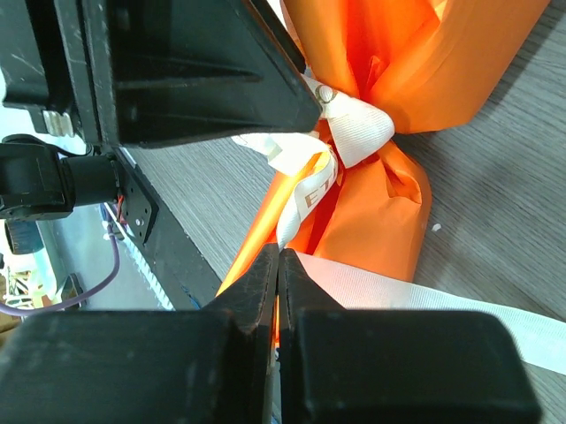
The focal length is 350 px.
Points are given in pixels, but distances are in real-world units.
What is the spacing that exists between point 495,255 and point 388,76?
0.109 metres

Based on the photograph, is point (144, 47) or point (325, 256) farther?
point (325, 256)

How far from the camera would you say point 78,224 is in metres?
0.632

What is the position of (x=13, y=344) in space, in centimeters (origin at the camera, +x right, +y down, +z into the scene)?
(-2.5, 1.2, 3.2)

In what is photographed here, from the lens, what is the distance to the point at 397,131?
160mm

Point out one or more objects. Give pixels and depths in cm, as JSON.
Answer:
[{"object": "narrow cream-white ribbon", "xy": [358, 132], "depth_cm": 14.5}]

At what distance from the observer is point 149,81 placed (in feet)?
0.337

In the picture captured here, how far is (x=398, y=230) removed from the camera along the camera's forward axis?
156mm

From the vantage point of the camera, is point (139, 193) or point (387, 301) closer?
point (387, 301)

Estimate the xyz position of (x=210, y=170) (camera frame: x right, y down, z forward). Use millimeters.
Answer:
(-71, -40, 330)

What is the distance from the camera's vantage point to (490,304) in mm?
180

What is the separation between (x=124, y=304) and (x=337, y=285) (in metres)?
0.486

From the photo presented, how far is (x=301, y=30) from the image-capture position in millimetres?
131

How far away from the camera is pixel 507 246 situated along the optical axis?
171 mm

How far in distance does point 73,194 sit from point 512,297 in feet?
1.431

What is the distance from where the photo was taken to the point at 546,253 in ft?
0.528

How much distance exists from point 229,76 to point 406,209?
0.306 ft

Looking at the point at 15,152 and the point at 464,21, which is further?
the point at 15,152
